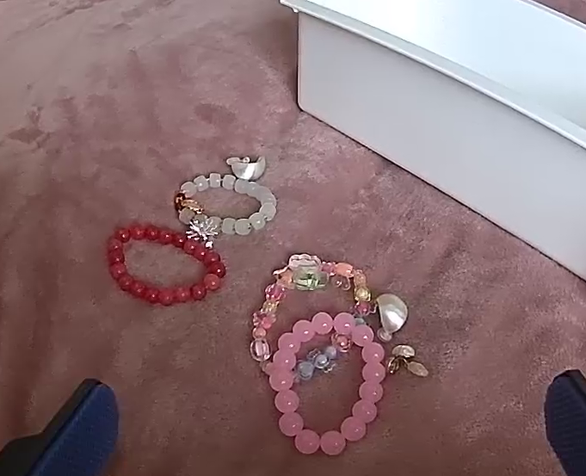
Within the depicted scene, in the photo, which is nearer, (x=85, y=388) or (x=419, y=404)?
(x=85, y=388)

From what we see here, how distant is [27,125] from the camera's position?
0.359m

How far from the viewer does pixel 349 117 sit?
38.7cm

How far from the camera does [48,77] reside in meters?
0.425

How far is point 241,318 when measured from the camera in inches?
11.56

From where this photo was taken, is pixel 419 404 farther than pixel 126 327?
No

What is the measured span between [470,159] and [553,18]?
0.551ft

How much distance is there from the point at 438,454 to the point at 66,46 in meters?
0.497

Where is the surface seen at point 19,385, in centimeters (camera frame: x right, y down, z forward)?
(-15.2, 8.1, 25.6)

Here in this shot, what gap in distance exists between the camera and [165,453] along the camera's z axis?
241 mm

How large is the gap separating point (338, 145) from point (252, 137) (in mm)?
66

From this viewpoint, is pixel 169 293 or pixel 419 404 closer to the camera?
pixel 419 404

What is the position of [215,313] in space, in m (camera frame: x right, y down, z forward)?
(-0.044, 0.043, 0.296)

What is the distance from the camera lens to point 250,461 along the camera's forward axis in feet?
0.783

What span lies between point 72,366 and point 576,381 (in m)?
0.254

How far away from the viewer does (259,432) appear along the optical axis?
249mm

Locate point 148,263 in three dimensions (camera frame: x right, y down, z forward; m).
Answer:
(-0.090, 0.016, 0.322)

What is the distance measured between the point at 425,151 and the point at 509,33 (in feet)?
0.531

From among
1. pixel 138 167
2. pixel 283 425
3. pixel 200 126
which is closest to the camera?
pixel 283 425

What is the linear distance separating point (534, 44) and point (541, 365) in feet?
0.914

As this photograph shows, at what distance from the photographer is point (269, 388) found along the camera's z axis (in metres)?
0.266

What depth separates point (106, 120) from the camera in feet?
1.225

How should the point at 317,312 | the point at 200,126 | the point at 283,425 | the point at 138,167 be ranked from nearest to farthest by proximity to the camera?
the point at 283,425
the point at 317,312
the point at 138,167
the point at 200,126
